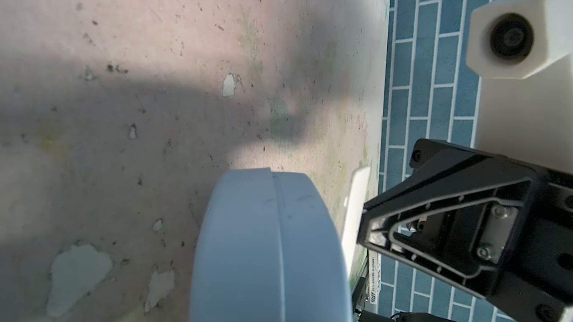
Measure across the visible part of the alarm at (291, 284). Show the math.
Physical size ≈ 4.1 cm
Edge pixels: (191, 284), (347, 284)
Size in the image = 347 − 191 = 156 px
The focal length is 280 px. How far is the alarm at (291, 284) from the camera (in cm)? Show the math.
Depth = focal length × physical size / size in the image = 280 × 4.1 / 156 = 7.4 cm
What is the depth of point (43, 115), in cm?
7.5
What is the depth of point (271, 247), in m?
0.075
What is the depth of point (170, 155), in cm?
11.2
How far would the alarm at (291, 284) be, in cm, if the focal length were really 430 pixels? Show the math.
Depth = focal length × physical size / size in the image = 430 × 4.1 / 156 = 11.3 cm
